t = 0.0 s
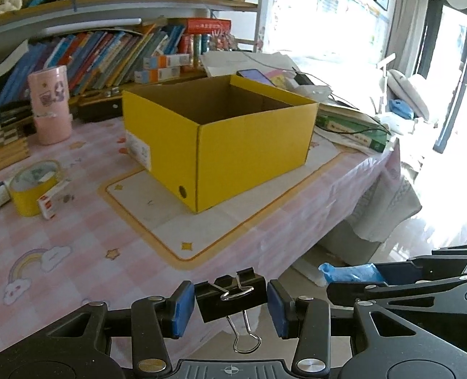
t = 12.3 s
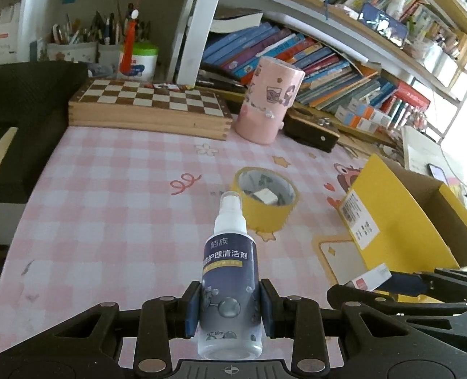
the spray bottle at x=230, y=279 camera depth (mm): 129
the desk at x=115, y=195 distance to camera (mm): 311
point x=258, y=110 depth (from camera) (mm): 493
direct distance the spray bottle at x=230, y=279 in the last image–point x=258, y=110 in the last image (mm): 414
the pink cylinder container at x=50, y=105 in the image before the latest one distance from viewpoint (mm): 449
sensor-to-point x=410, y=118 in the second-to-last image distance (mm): 2377
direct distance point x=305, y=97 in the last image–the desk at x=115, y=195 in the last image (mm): 611
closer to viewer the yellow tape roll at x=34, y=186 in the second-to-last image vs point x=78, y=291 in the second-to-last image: point x=78, y=291 in the second-to-last image
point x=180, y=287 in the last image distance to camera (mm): 243
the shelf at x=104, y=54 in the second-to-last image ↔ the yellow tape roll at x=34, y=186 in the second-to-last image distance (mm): 550
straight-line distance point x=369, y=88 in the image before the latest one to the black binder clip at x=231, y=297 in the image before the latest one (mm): 2593
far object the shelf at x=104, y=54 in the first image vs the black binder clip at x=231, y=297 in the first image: shelf
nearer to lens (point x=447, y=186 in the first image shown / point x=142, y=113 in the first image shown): point x=142, y=113 in the first image shown
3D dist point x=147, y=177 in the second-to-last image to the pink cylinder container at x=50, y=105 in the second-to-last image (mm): 297
